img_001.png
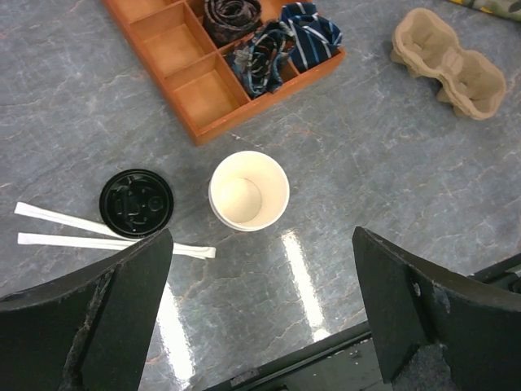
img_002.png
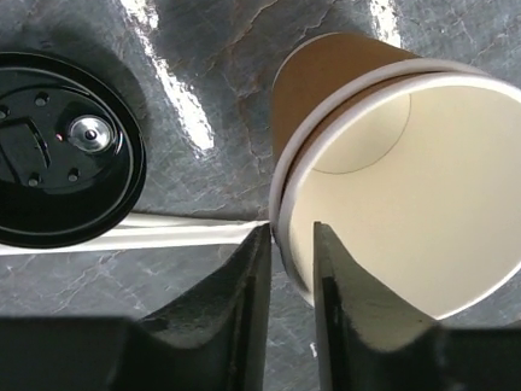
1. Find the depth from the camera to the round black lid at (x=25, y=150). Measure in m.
Roughly 0.215 meters from the viewpoint.
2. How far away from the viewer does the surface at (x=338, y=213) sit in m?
The depth is 0.201 meters.
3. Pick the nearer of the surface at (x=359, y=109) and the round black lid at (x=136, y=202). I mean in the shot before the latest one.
The round black lid at (x=136, y=202) is in front.
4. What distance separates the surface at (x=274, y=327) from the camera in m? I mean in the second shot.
Around 0.305 meters.
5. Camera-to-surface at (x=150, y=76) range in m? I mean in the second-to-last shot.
Its depth is about 0.454 meters.
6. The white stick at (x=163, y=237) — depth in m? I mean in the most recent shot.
Roughly 0.249 meters.
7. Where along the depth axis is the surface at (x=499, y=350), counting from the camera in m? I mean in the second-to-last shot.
The depth is 0.058 meters.
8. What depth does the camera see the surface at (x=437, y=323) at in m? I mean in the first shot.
0.077 meters, roughly.
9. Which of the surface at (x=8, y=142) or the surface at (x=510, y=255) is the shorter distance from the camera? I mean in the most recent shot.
The surface at (x=510, y=255) is nearer the lens.
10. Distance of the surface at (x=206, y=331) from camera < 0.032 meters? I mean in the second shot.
no
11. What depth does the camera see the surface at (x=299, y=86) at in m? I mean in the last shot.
Around 0.167 meters.
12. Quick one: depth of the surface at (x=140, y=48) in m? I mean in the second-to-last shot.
Maybe 0.409 meters.
